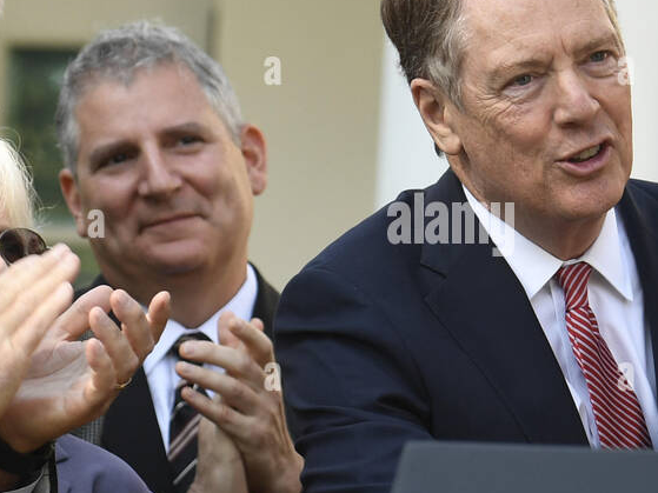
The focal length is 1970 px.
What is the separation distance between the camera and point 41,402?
2.83 m

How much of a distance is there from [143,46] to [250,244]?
3522 mm

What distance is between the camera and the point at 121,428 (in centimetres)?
392

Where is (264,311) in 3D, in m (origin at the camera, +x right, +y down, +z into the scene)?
(-0.14, 0.14, 4.25)

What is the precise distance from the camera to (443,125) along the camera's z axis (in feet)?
9.88

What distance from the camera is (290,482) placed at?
365 cm

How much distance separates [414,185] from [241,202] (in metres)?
0.86

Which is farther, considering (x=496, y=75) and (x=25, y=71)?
(x=25, y=71)

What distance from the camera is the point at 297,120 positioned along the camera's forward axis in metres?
8.03

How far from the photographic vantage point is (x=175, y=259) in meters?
4.15

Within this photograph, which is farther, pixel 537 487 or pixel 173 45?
pixel 173 45

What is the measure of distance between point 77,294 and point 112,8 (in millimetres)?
3621

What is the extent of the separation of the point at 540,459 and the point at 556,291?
4.30 feet

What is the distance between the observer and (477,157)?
2.93 meters

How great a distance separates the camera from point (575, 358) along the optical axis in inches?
109

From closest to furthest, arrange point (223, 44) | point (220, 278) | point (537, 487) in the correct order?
point (537, 487) < point (220, 278) < point (223, 44)

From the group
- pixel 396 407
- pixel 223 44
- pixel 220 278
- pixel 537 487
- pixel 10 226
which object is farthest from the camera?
pixel 223 44

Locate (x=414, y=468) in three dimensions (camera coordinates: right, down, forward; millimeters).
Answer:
(69, 179, 1578)

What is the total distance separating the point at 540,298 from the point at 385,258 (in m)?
0.23

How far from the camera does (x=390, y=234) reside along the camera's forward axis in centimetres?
289

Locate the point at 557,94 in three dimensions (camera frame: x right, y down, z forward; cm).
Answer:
(33, -22, 286)

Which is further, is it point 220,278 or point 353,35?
point 353,35

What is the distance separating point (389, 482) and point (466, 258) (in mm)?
451
